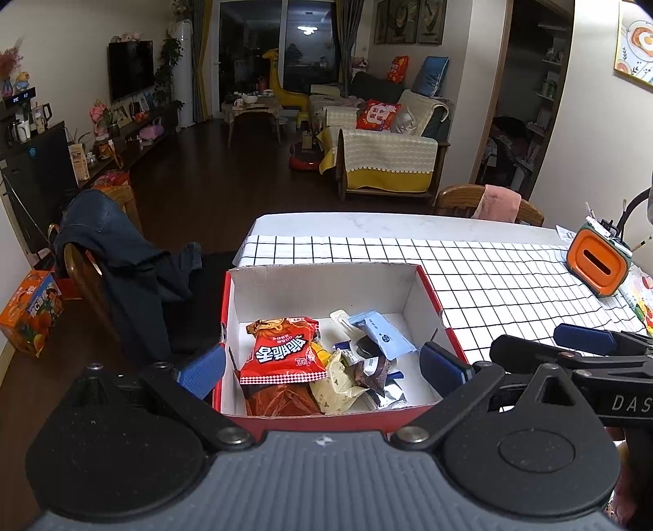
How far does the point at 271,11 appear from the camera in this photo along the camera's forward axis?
3.37 meters

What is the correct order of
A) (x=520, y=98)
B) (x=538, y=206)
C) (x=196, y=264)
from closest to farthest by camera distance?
(x=196, y=264)
(x=538, y=206)
(x=520, y=98)

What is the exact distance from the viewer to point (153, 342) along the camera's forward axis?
2.408 ft

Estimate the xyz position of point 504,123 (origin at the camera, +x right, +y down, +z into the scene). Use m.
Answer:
(2.340, -1.914, 3.078)

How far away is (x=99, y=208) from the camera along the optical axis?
670 mm

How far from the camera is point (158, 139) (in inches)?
123.03

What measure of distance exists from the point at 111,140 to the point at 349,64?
3.60 m

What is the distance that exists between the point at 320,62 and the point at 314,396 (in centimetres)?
506.8

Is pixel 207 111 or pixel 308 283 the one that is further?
pixel 207 111

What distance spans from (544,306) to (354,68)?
4.73m

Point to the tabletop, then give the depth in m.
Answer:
[510,278], 0.611 m

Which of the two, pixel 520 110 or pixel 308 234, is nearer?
pixel 308 234

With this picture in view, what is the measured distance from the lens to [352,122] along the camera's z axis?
8.354 feet

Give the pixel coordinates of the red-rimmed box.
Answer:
(323, 278)

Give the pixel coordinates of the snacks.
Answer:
(286, 351)

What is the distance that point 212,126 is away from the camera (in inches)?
154.51

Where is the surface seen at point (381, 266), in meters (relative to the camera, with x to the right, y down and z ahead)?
(0.085, -0.009, 0.440)

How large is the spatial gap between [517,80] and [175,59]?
460.5cm

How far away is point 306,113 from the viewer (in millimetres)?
4106

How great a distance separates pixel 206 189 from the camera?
7.755ft
